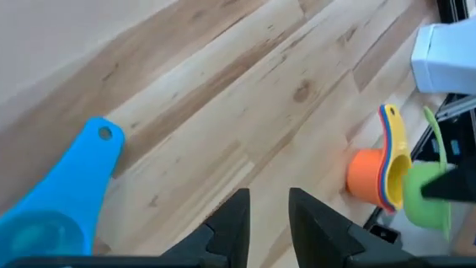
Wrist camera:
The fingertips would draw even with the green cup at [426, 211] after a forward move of 0.120 meters.
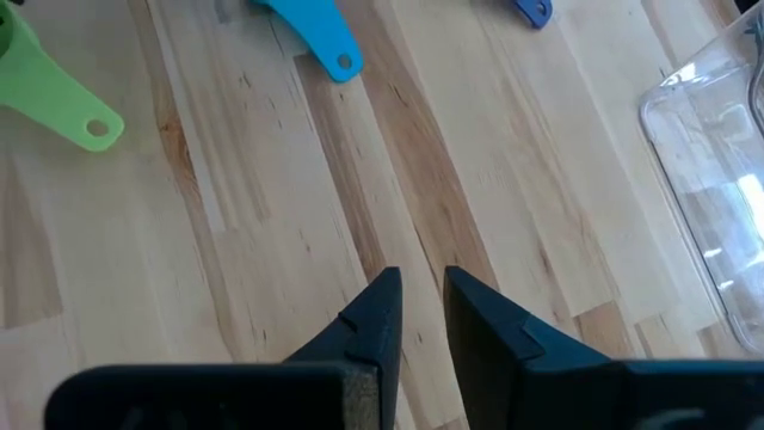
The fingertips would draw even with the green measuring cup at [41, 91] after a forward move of 0.148 meters.
